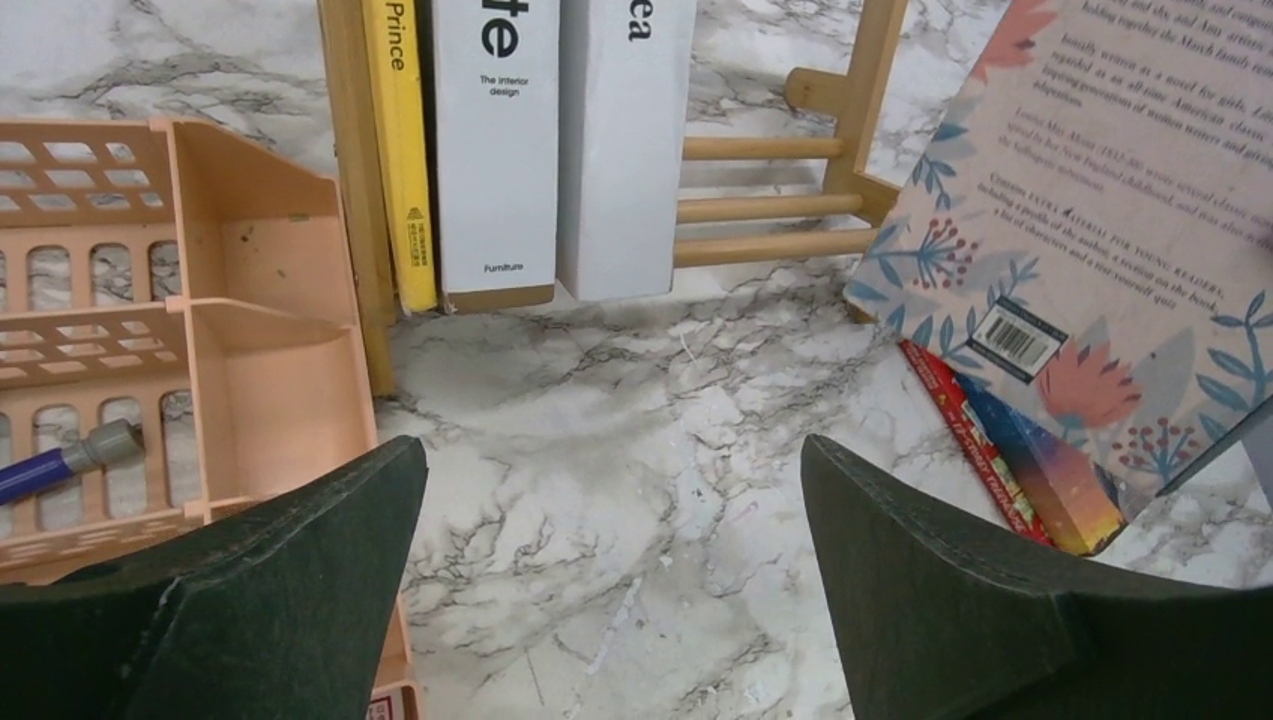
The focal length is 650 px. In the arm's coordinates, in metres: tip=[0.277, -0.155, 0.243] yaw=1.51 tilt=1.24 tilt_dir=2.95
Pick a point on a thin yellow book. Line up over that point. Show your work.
Thin yellow book: at (409, 180)
Going straight down, the gripper lands at: (475, 536)
Error right in the image ≈ -0.052 m
Error up in the image ≈ 0.101 m
Image right, in the arm's axes = (cos(yaw), sin(yaw)) = (cos(1.51), sin(1.51)) = (0.061, 0.998)
Image up, in the arm's axes = (-sin(yaw), cos(yaw)) = (-0.998, 0.061)
Move = error right · image right + error up · image up = -0.052 · (0.061, 0.998) + 0.101 · (-0.998, 0.061) = (-0.104, -0.046) m
Goal = tip + move = (0.277, -0.155) + (-0.104, -0.046) = (0.173, -0.201) m
Distance to move = √((-0.104)² + (-0.046)²) = 0.114 m
Already lined up (within 0.02 m)? 0.114 ≥ 0.02, so no
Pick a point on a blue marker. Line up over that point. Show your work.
Blue marker: at (113, 443)
Going straight down, the gripper lands at: (475, 536)
Error right in the image ≈ -0.164 m
Error up in the image ≈ 0.034 m
Image right, in the arm's axes = (cos(yaw), sin(yaw)) = (cos(1.51), sin(1.51)) = (0.061, 0.998)
Image up, in the arm's axes = (-sin(yaw), cos(yaw)) = (-0.998, 0.061)
Move = error right · image right + error up · image up = -0.164 · (0.061, 0.998) + 0.034 · (-0.998, 0.061) = (-0.044, -0.162) m
Goal = tip + move = (0.277, -0.155) + (-0.044, -0.162) = (0.233, -0.317) m
Distance to move = √((-0.044)² + (-0.162)²) = 0.168 m
Already lined up (within 0.02 m)? 0.168 ≥ 0.02, so no
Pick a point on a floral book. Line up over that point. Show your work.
Floral book: at (1068, 263)
Going straight down, the gripper lands at: (475, 536)
Error right in the image ≈ 0.152 m
Error up in the image ≈ 0.070 m
Image right, in the arm's axes = (cos(yaw), sin(yaw)) = (cos(1.51), sin(1.51)) = (0.061, 0.998)
Image up, in the arm's axes = (-sin(yaw), cos(yaw)) = (-0.998, 0.061)
Move = error right · image right + error up · image up = 0.152 · (0.061, 0.998) + 0.070 · (-0.998, 0.061) = (-0.061, 0.156) m
Goal = tip + move = (0.277, -0.155) + (-0.061, 0.156) = (0.216, 0.001) m
Distance to move = √((-0.061)² + 0.156²) = 0.168 m
Already lined up (within 0.02 m)? 0.168 ≥ 0.02, so no
